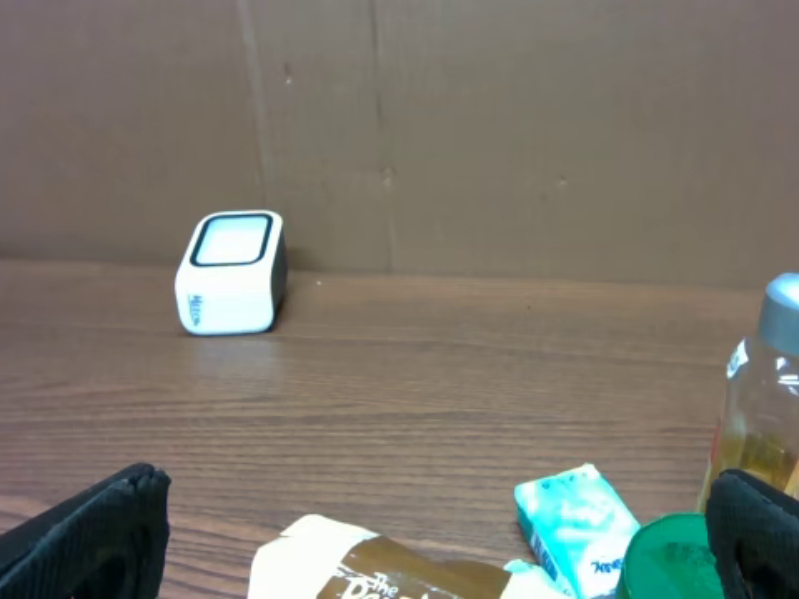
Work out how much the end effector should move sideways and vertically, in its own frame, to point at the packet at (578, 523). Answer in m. right: 0.066 meters, then down: 0.152 meters
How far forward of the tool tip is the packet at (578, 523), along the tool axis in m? 0.134 meters
